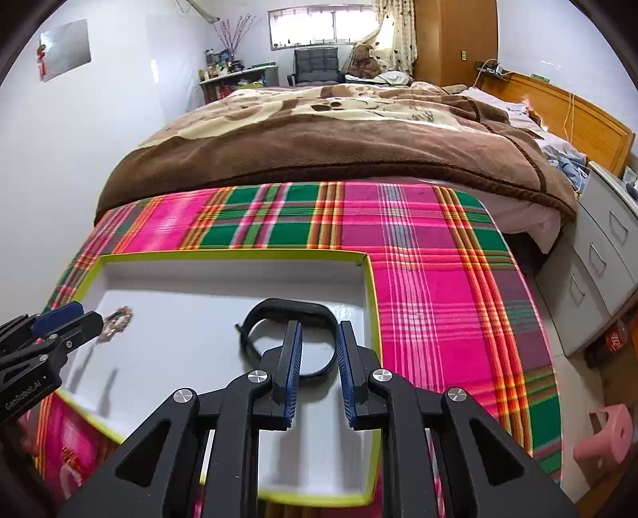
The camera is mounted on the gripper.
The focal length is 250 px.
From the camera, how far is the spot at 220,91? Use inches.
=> Its depth is about 75.6 in.
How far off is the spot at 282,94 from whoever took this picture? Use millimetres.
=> Somewhere near 1041 mm.
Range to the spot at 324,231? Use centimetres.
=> It's roughly 23.0 cm from the lens.
